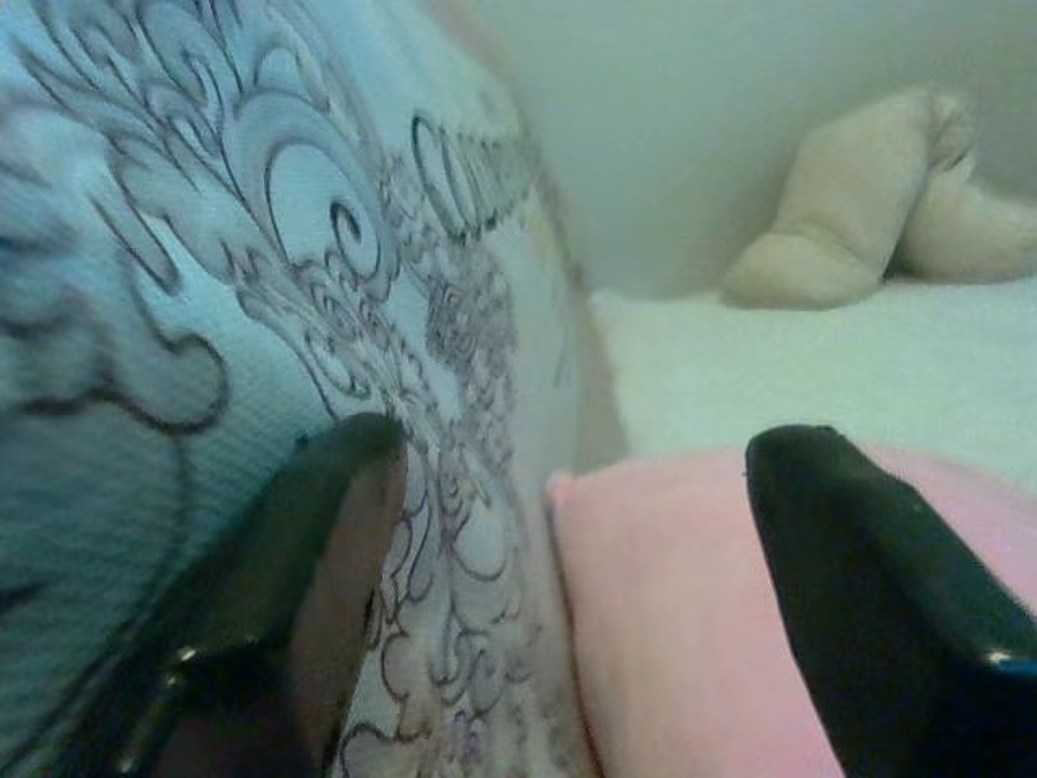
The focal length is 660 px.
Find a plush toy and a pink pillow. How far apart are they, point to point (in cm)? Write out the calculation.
Plush toy: pixel (880, 182), depth ≈ 95.6 cm
Pink pillow: pixel (692, 689), depth ≈ 23.3 cm
Offset across the image ≈ 61.4 cm
Depth offset = 95.6 - 23.3 = 72.3 cm
Straight-line distance = √(offset across the image² + depth offset²) = √(61.4² + 72.3²) = 94.9 cm
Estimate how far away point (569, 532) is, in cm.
32.8
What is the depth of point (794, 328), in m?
0.891
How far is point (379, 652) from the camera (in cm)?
11.1
